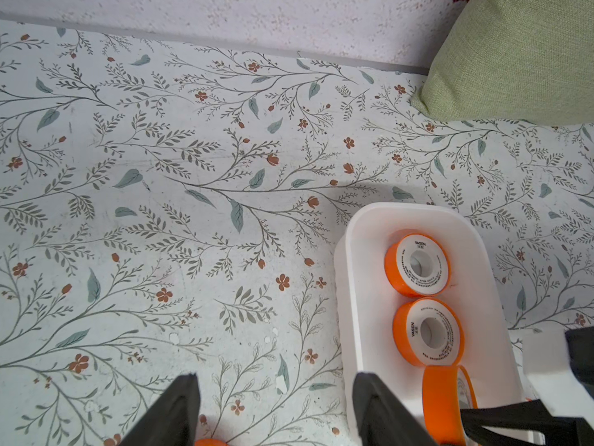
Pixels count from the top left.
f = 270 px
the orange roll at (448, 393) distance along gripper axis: 0.080 metres
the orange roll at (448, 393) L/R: right
